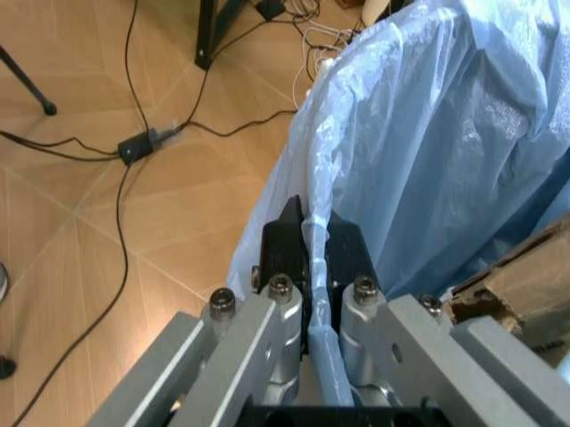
From the viewpoint of this photo, point [78, 312] is 713 millimetres away.
The distance of point [210, 111] from point [312, 58] is about 636 millimetres.
Measured from the camera, point [172, 44] is 1177 millimetres away.
Between point [100, 137] and point [224, 79], the lens is nearest to point [100, 137].
Along the camera's viewing axis, point [312, 58] is 1467 millimetres out.
From the lens, point [42, 79] is about 923 millimetres away.
The range from the camera to point [210, 111] is 1108 millimetres.
